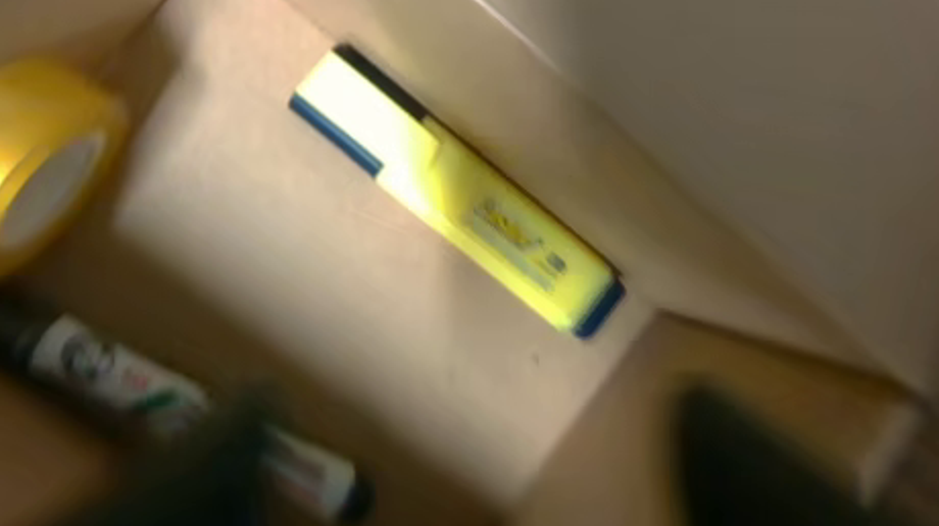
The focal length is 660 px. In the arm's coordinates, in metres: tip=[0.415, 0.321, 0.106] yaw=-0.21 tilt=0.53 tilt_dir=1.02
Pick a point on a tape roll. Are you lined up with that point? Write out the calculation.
Tape roll: at (5, 164)
Where the gripper would land: (397, 319)
Offset right in the picture: about -0.088 m
Offset up in the picture: about 0.040 m
Picture right, in the arm's axes = (cos(yaw), sin(yaw)) = (cos(-0.21), sin(-0.21)) = (0.978, -0.208)
Picture up, in the arm's axes = (-sin(yaw), cos(yaw)) = (0.208, 0.978)
Move = offset right * picture right + offset up * picture up = -0.088 * (0.978, -0.208) + 0.040 * (0.208, 0.978) = (-0.078, 0.057) m
New position = tip + move = (0.415, 0.321) + (-0.078, 0.057) = (0.337, 0.378) m
Distance to move = sqrt((-0.078)^2 + 0.057^2) = 0.097 m
Lined up (within 0.02 m)? 0.097 >= 0.02, so no
